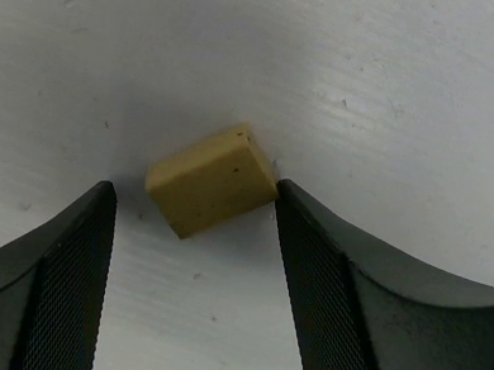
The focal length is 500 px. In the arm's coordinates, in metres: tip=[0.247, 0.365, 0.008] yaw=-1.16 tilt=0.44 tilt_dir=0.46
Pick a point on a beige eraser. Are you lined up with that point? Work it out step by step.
Beige eraser: at (213, 181)
Spot straight below the gripper: (195, 179)
Gap right in the picture ~ 0.005 m
Gap up in the picture ~ 0.007 m
Picture right, in the arm's axes = (cos(yaw), sin(yaw)) = (cos(-1.16), sin(-1.16)) = (0.399, -0.917)
Picture up, in the arm's axes = (-sin(yaw), cos(yaw)) = (0.917, 0.399)
Move = gap right * picture right + gap up * picture up = 0.005 * (0.399, -0.917) + 0.007 * (0.917, 0.399) = (0.008, -0.002) m
Goal = tip + move = (0.247, 0.365) + (0.008, -0.002) = (0.255, 0.363) m
Distance to move = sqrt(0.008**2 + (-0.002)**2) = 0.008 m
Lined up (within 0.02 m)? 0.008 < 0.02, so yes
